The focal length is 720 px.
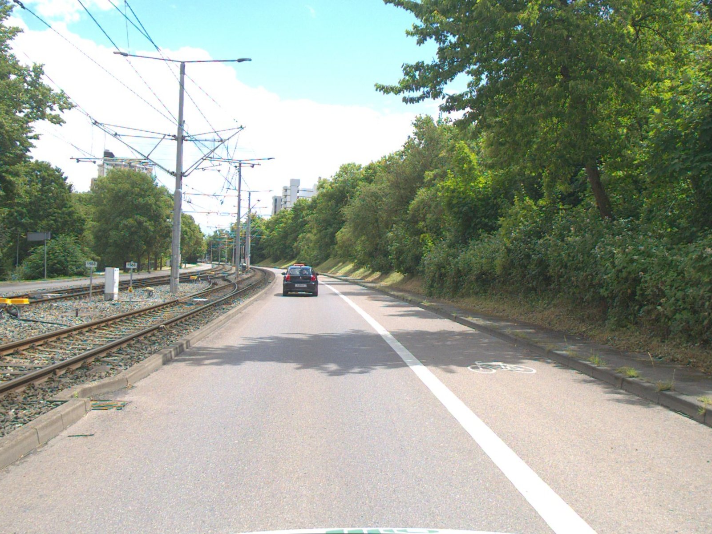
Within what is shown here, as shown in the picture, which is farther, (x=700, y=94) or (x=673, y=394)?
(x=700, y=94)

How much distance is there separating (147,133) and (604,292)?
25.7 m

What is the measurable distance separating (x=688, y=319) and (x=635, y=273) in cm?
182

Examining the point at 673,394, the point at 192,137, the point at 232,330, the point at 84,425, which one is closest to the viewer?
the point at 84,425

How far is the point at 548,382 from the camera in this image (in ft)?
31.8

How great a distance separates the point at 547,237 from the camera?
756 inches

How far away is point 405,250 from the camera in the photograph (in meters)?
44.0

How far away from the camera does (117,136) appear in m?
34.7

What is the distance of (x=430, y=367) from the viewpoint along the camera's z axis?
10992 millimetres

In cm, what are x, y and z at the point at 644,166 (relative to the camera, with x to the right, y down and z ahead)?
(591, -196, 1481)

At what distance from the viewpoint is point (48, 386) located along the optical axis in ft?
28.7

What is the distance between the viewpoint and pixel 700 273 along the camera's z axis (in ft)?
35.1

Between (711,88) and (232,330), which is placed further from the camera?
(232,330)

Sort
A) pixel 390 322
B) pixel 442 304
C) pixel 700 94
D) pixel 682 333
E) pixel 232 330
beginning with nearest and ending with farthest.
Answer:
1. pixel 682 333
2. pixel 700 94
3. pixel 232 330
4. pixel 390 322
5. pixel 442 304

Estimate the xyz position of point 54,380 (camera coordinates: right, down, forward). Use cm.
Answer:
(-387, 139, 919)

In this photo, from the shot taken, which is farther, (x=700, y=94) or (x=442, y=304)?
(x=442, y=304)

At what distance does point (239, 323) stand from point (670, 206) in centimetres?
1037

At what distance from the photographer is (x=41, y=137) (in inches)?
1516

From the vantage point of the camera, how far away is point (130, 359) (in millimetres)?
11284

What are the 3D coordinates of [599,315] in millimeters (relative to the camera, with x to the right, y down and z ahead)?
(5149, 973, 15304)

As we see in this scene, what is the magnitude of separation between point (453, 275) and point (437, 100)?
37.4 ft

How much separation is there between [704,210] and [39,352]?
12.3 m

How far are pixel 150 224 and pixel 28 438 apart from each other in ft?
234
